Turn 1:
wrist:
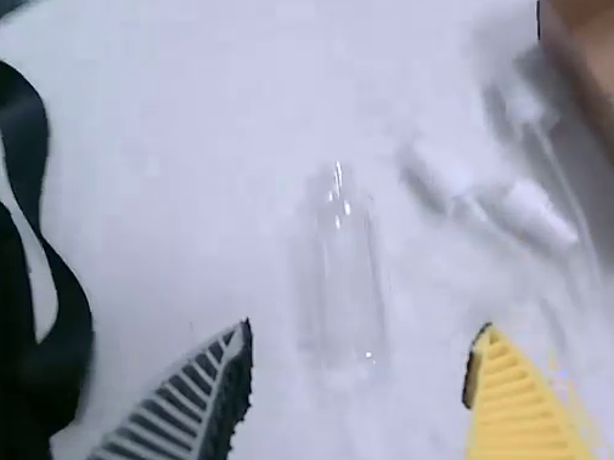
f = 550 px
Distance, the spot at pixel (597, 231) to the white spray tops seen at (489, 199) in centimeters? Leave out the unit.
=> 5.5
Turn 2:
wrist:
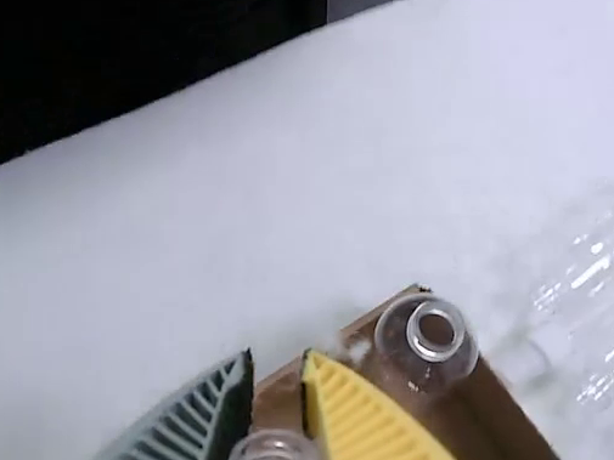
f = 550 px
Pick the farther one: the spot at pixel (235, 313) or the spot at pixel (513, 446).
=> spot at pixel (235, 313)
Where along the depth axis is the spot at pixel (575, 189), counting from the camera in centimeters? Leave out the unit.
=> 33.5
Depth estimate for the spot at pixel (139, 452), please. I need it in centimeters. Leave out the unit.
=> 9.0
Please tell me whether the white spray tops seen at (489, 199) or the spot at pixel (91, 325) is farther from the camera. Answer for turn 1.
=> spot at pixel (91, 325)
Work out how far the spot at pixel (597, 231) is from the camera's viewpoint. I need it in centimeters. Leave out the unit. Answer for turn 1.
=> 28.5
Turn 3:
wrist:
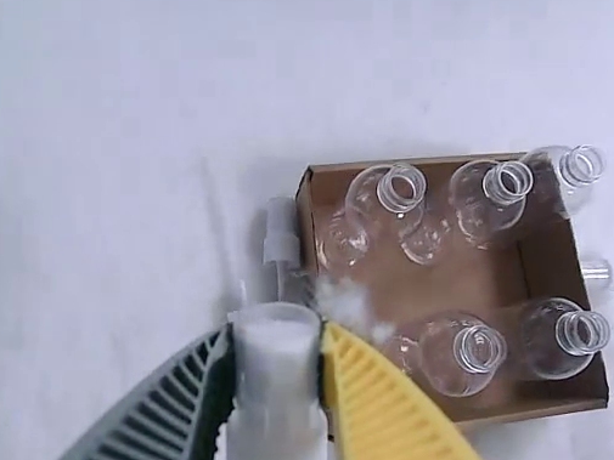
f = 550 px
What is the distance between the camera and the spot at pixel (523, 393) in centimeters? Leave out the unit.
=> 34.8
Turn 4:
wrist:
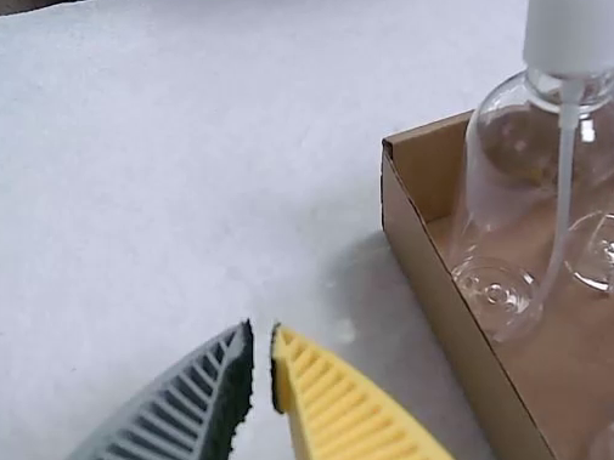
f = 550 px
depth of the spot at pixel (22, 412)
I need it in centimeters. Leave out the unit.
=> 20.3
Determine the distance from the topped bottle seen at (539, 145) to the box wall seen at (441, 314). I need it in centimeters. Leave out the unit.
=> 7.0
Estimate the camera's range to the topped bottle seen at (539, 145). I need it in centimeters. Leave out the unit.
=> 14.3
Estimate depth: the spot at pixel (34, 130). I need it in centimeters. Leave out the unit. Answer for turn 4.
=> 31.2
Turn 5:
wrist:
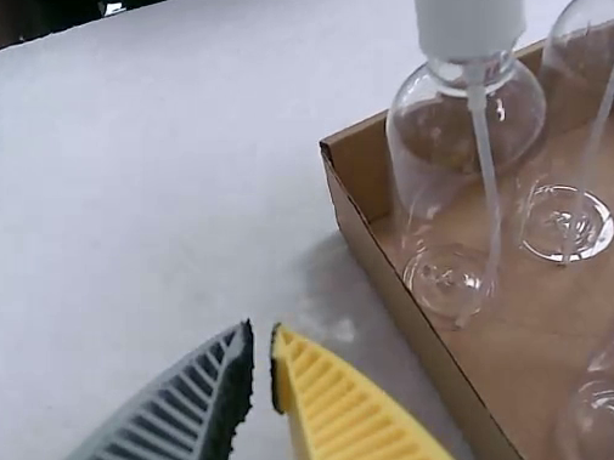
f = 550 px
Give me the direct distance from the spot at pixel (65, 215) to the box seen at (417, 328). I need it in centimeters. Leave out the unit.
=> 19.5
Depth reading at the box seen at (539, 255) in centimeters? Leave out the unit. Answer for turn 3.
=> 35.6
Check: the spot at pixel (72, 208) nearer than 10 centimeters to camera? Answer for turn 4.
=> No
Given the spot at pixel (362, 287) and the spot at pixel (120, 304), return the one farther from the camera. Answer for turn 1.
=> spot at pixel (120, 304)
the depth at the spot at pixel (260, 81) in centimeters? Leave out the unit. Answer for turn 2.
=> 36.6
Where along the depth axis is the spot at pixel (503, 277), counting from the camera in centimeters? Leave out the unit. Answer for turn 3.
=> 37.3
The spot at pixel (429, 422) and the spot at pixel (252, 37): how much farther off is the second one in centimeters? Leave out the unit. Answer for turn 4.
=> 16.1
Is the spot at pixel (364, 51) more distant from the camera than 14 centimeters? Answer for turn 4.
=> Yes
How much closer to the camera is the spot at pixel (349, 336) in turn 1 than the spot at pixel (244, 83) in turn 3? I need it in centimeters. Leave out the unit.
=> 8.0
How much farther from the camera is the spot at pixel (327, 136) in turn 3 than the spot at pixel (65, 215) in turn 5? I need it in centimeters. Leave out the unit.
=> 10.8
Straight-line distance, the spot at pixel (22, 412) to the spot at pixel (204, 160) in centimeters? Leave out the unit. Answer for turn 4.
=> 14.1
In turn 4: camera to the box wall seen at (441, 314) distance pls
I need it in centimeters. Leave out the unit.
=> 18.9
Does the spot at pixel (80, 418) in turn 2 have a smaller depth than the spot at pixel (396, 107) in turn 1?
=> Yes
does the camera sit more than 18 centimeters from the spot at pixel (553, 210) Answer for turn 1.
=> Yes
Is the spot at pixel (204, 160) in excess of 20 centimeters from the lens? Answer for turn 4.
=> Yes
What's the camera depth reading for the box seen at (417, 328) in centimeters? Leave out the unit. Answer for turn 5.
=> 17.1
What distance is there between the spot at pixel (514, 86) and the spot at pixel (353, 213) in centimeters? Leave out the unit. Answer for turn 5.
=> 7.0
